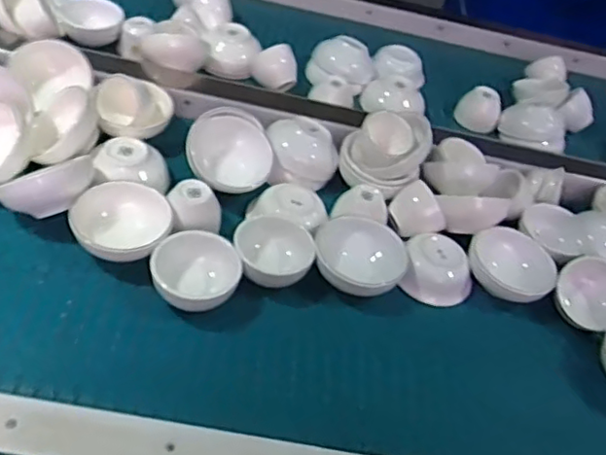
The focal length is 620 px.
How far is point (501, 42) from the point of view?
126.3 cm

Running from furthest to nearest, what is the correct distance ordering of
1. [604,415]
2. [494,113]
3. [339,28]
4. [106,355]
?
[339,28], [494,113], [604,415], [106,355]

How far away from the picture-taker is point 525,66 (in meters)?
1.20

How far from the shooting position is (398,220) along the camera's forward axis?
2.760 ft

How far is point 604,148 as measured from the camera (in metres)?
1.10

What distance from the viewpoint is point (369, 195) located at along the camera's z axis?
0.84 metres

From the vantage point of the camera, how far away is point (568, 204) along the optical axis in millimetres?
929

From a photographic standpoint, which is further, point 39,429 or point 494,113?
point 494,113

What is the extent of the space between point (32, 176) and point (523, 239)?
0.63 metres

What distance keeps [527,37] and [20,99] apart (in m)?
0.96

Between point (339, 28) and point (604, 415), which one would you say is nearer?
point (604, 415)

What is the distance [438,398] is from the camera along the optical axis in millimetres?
706

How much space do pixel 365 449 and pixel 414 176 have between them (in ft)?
1.26

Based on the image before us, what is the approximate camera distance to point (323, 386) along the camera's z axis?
676 mm

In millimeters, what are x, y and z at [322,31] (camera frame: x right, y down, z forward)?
(39, -393, 1240)

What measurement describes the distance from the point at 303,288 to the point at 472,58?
0.63m

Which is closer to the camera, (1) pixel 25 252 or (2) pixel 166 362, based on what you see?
(2) pixel 166 362

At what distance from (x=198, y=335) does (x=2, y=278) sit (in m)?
0.23

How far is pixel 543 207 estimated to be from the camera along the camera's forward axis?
35.84 inches

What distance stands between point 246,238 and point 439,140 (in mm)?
340

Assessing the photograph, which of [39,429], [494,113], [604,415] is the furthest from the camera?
[494,113]

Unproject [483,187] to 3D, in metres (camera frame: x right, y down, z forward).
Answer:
(0.263, -0.059, 0.901)

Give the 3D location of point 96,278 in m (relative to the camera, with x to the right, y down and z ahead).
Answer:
(-0.239, 0.059, 0.717)
